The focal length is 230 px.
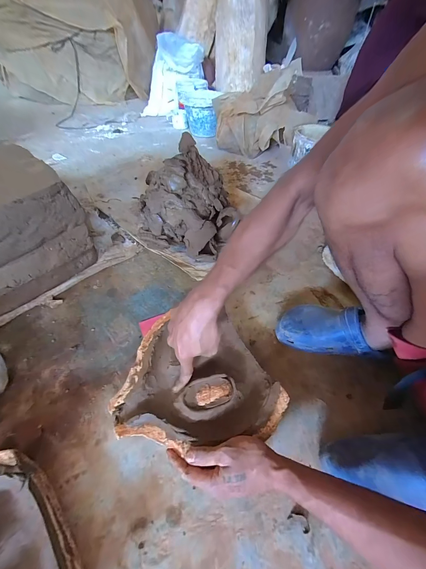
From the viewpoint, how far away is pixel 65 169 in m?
0.959

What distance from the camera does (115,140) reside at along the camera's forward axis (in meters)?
1.193

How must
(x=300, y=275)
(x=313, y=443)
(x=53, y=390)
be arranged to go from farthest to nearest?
(x=300, y=275) → (x=53, y=390) → (x=313, y=443)

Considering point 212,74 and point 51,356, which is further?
point 212,74

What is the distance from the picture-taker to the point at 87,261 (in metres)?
0.614

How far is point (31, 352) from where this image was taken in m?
0.482

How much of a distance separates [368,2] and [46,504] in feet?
7.403

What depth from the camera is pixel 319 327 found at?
0.468 meters

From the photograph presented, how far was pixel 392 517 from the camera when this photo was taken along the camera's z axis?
0.780 feet

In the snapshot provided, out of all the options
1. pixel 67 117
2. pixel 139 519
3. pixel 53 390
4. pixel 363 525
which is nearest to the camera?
pixel 363 525

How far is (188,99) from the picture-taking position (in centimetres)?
112.9

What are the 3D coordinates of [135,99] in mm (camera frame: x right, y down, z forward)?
(-523, -1253, 1571)

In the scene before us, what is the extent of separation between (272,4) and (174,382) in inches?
72.81

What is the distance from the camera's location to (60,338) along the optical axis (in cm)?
49.7

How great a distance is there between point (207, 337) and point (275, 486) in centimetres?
20.1

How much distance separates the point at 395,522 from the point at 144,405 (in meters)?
0.333

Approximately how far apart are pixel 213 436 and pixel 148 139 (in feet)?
4.282

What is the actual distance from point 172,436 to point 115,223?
2.046 feet

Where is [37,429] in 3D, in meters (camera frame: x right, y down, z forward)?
(-0.301, 0.247, 0.397)

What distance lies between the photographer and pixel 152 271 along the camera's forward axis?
2.075 ft

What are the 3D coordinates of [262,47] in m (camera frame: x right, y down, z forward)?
(0.267, -1.281, 1.252)

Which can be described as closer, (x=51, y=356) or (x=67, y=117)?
(x=51, y=356)

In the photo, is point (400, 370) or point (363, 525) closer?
point (363, 525)
